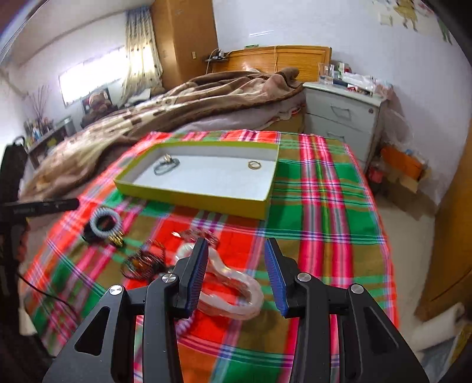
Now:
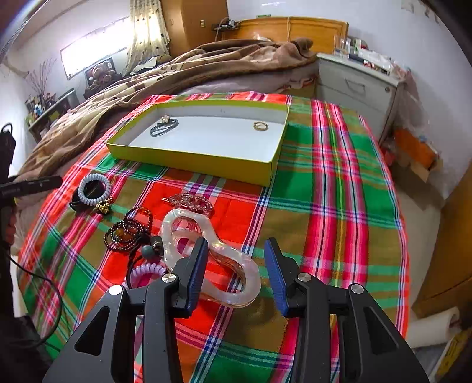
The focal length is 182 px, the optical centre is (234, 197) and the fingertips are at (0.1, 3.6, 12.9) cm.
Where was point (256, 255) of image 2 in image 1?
[258, 277]
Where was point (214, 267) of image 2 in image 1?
[222, 288]
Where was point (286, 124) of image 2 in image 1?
[276, 161]
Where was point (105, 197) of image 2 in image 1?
[117, 230]
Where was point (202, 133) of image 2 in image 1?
[202, 173]
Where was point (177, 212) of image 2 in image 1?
[188, 246]
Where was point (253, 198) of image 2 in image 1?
[252, 230]
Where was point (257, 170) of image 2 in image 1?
[253, 207]
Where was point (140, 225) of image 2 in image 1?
[154, 256]
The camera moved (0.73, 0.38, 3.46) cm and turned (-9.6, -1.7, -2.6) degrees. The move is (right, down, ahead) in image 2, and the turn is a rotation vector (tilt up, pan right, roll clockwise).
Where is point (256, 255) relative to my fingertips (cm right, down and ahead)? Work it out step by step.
Match in image 1: (258, 277)
Lens distortion: too large to triangulate
Depth: about 14.6 cm
Right of the camera: about 1.9 cm
Down from the camera: about 4.8 cm
Offset = (right, down, depth) - fingertips = (1.9, 4.8, 14.6) - (0.1, 3.6, 12.9) = (1.8, 1.2, 1.7) cm
Between the fingers? maybe
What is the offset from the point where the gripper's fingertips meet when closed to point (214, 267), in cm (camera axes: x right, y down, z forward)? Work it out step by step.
Match in image 1: (222, 288)
Lens distortion: too large to triangulate
Depth: about 14.3 cm
Right of the camera: about -1.7 cm
Down from the camera: about 5.8 cm
Offset = (right, down, depth) - fingertips = (-1.7, 5.8, 14.3) - (0.1, 3.6, 12.9) = (-1.8, 2.2, 1.4) cm
Between the fingers? no
